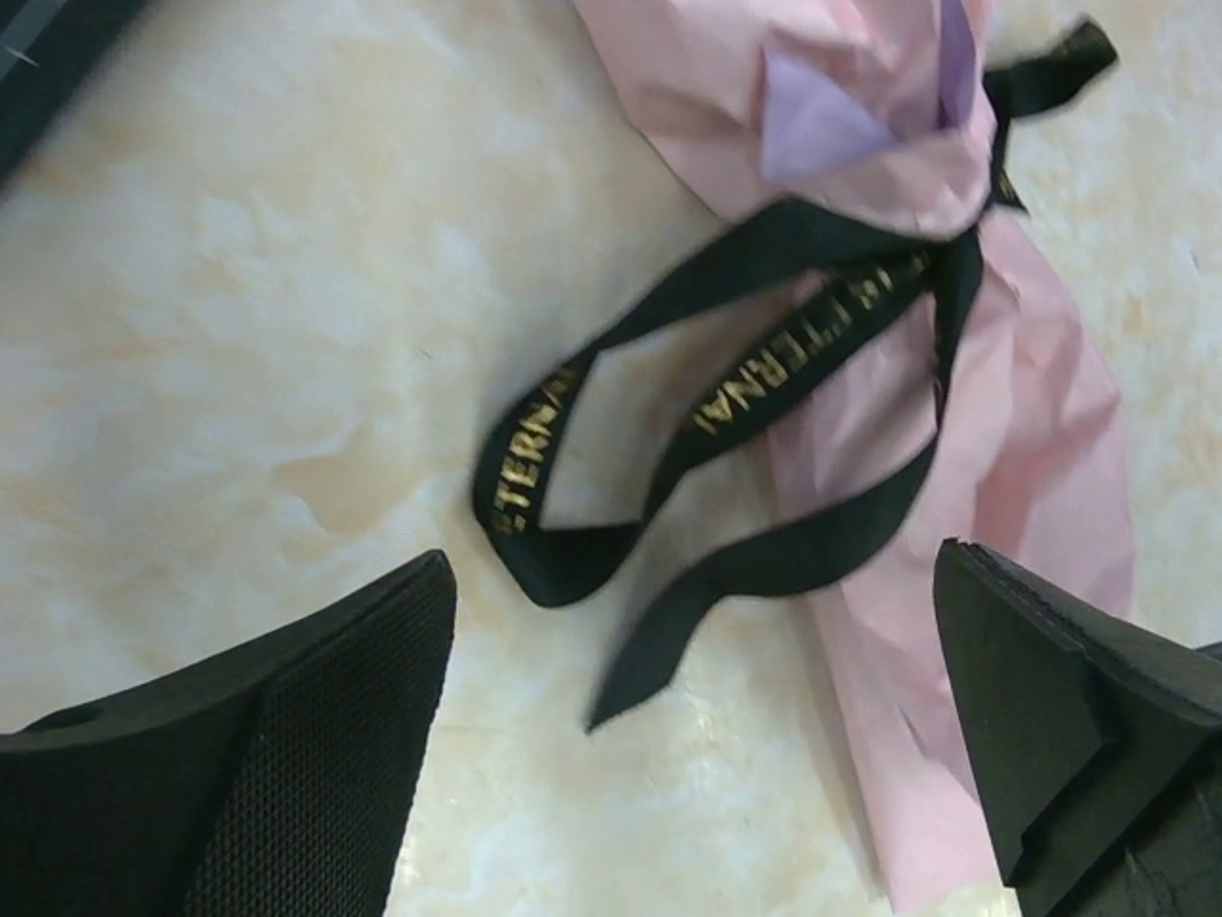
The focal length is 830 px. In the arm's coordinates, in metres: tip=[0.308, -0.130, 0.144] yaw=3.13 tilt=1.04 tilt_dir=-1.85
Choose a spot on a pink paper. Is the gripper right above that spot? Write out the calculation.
Pink paper: at (795, 96)
Where the gripper would land: (542, 558)
Gap right in the image: about 0.049 m
Gap up in the image: about 0.128 m
Image right, in the arm's axes = (cos(yaw), sin(yaw)) = (cos(3.13), sin(3.13)) = (-1.000, 0.012)
Image up, in the arm's axes = (-sin(yaw), cos(yaw)) = (-0.012, -1.000)
Move = gap right * image right + gap up * image up = 0.049 * (-1.000, 0.012) + 0.128 * (-0.012, -1.000) = (-0.051, -0.127) m
Goal = tip + move = (0.308, -0.130) + (-0.051, -0.127) = (0.257, -0.257) m
Length of the move = sqrt((-0.051)^2 + (-0.127)^2) = 0.137 m
Lined up (within 0.02 m)? 0.137 >= 0.02, so no
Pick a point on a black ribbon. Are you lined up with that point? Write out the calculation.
Black ribbon: at (795, 239)
Where the gripper would land: (542, 558)
Gap right in the image: about 0.055 m
Gap up in the image: about 0.091 m
Image right, in the arm's axes = (cos(yaw), sin(yaw)) = (cos(3.13), sin(3.13)) = (-1.000, 0.012)
Image up, in the arm's axes = (-sin(yaw), cos(yaw)) = (-0.012, -1.000)
Move = gap right * image right + gap up * image up = 0.055 * (-1.000, 0.012) + 0.091 * (-0.012, -1.000) = (-0.056, -0.090) m
Goal = tip + move = (0.308, -0.130) + (-0.056, -0.090) = (0.252, -0.220) m
Length of the move = sqrt((-0.056)^2 + (-0.090)^2) = 0.106 m
Lined up (within 0.02 m)? 0.106 >= 0.02, so no
